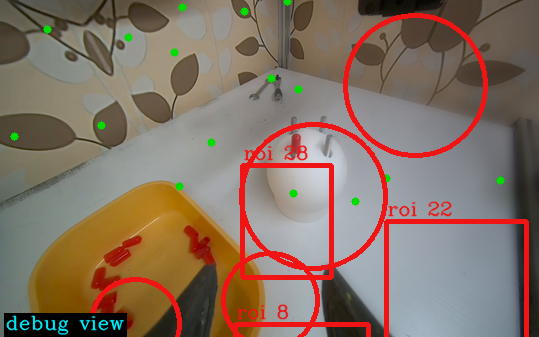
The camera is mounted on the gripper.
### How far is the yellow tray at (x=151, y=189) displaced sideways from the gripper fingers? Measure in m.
0.176 metres left

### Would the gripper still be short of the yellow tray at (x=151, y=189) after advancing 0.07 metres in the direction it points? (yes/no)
yes

